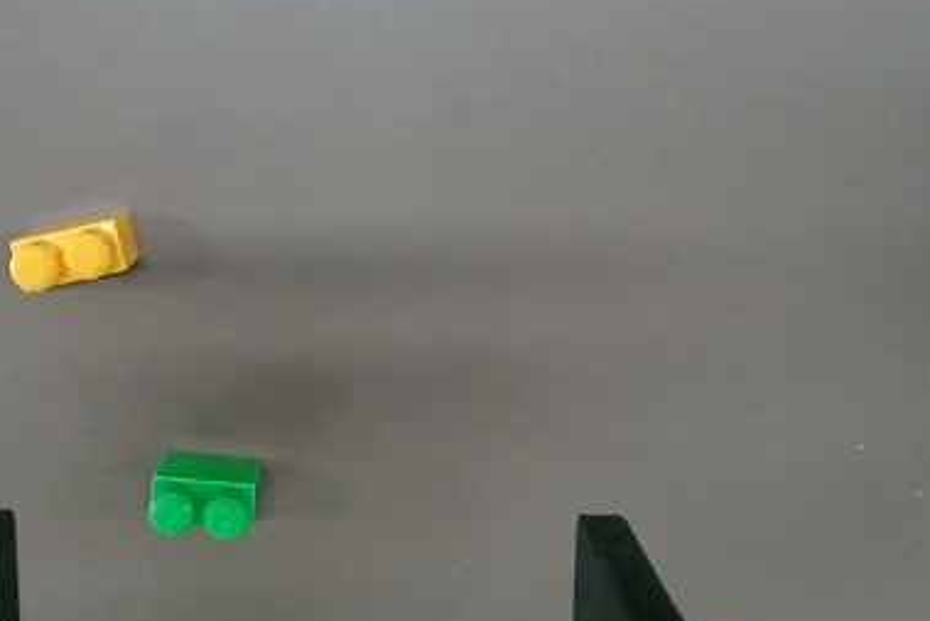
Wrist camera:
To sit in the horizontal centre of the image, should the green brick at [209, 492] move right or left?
Right.
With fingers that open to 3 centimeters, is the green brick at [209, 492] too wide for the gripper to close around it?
Yes.
